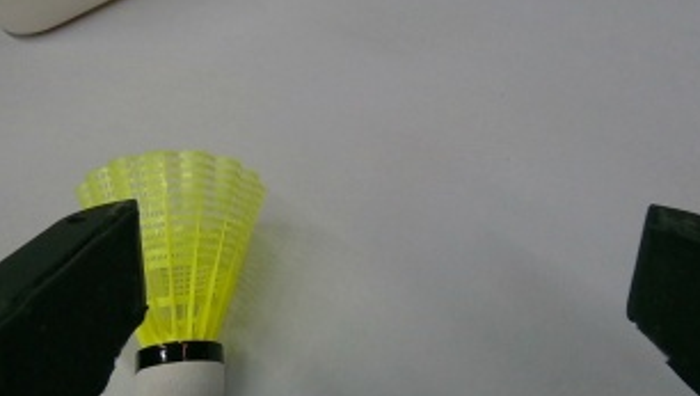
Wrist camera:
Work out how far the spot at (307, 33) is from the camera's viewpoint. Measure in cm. 30.4 cm
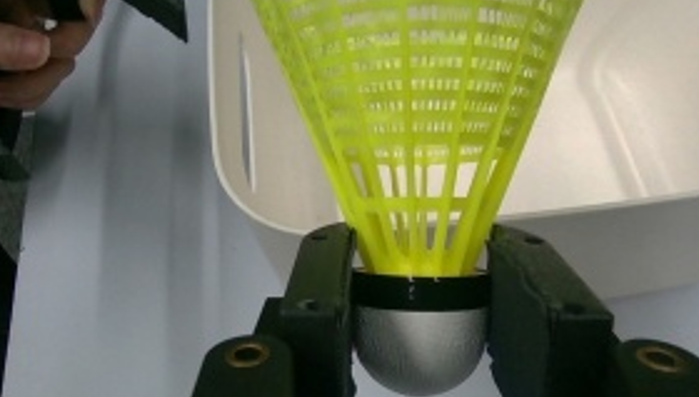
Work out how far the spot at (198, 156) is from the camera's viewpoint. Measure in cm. 35.6 cm
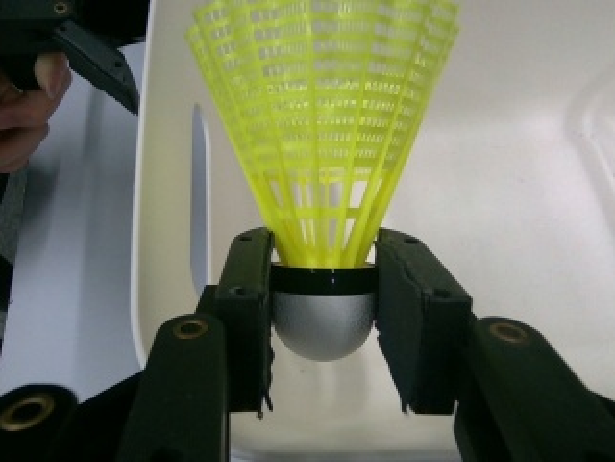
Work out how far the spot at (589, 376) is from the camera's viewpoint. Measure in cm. 22.0 cm
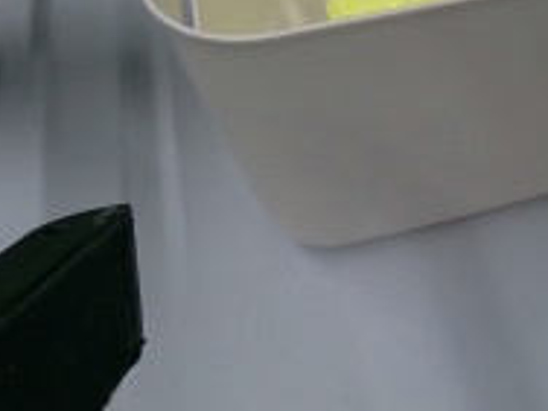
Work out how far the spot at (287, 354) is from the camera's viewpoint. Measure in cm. 27.7 cm
